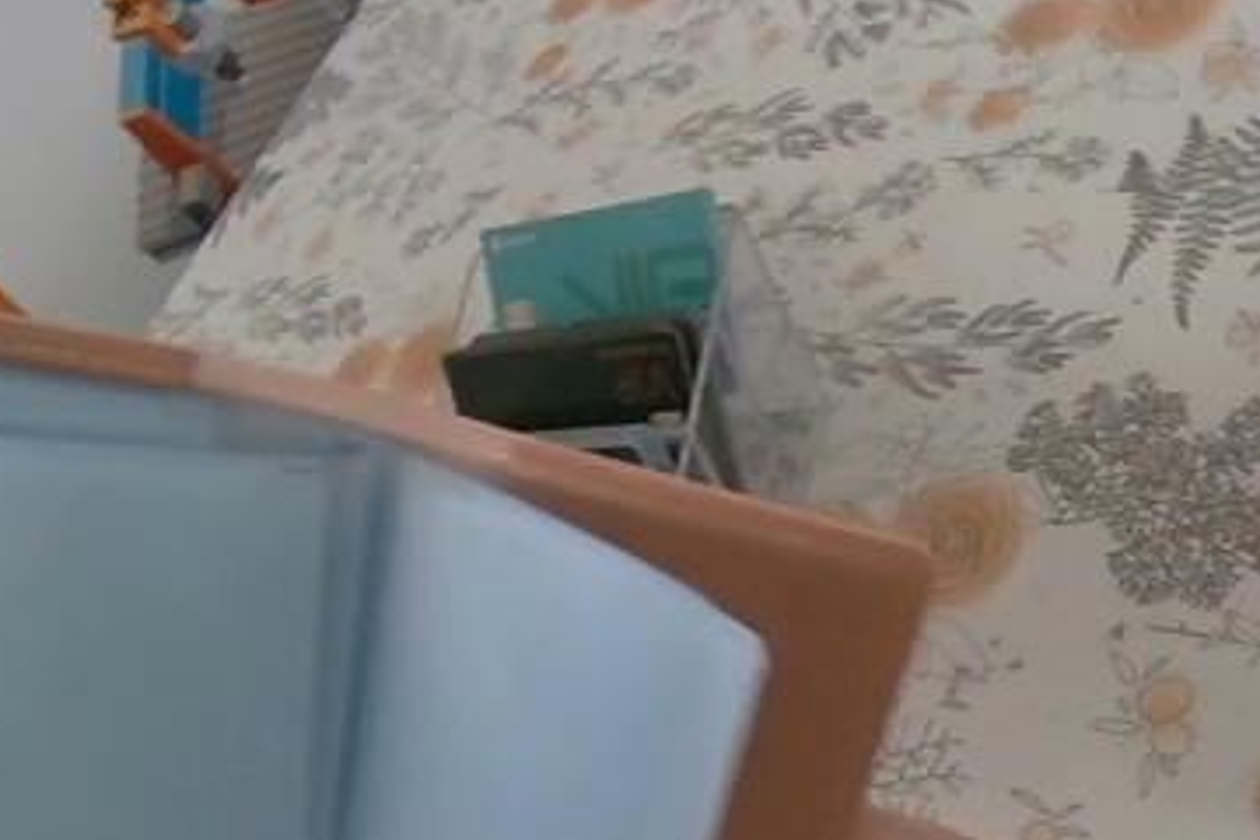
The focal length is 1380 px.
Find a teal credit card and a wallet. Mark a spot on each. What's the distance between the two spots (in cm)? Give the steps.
Teal credit card: pixel (649, 253), depth ≈ 38.9 cm
Wallet: pixel (204, 698), depth ≈ 17.7 cm
Difference in the image plane ≈ 11.2 cm
Depth difference = 38.9 - 17.7 = 21.2 cm
Distance = √(difference in the image plane² + depth difference²) = √(11.2² + 21.2²) = 24.0 cm
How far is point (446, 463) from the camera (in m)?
0.18
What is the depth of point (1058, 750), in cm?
32.0
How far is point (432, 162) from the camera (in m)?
0.61
